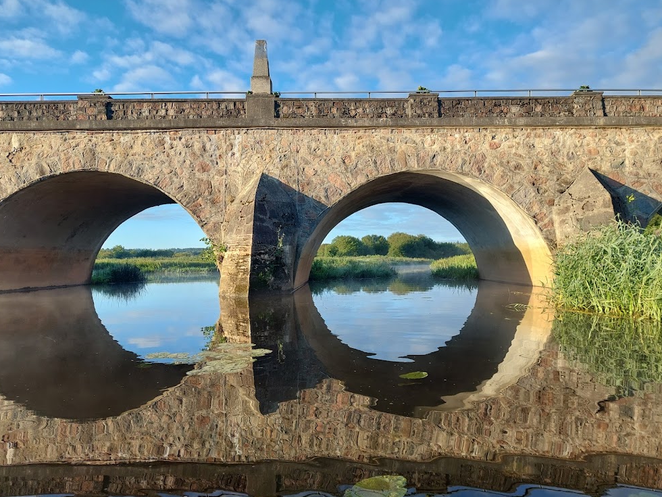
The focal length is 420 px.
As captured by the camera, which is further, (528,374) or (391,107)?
(391,107)

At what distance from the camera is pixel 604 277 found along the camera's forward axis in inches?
291

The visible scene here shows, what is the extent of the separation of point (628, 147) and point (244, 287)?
11.0m

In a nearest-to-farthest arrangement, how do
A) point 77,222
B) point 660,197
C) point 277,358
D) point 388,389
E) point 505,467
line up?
1. point 505,467
2. point 388,389
3. point 277,358
4. point 660,197
5. point 77,222

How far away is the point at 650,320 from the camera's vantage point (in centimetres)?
673

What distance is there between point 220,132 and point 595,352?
10086mm

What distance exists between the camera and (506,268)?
15.6 meters

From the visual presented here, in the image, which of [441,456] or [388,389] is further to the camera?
[388,389]

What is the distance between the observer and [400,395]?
3459 mm

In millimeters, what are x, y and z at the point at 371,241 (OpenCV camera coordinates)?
(5514, -1018, 58226)

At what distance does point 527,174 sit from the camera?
37.4 feet

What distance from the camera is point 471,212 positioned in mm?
14919

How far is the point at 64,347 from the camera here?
5739 mm

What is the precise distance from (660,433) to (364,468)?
1.94m

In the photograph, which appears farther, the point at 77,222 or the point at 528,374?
the point at 77,222

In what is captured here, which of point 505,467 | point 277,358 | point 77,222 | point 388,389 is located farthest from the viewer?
point 77,222

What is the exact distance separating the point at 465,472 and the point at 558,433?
871 millimetres

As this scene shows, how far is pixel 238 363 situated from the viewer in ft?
14.9

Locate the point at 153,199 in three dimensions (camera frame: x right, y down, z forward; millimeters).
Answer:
(-6571, -1827, 15704)

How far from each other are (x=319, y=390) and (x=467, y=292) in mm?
10838

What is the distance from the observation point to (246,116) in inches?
458

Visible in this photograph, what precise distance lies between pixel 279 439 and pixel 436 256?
49.8 m

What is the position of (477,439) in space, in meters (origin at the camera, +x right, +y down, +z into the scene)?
(0.92, 1.20, 2.67)
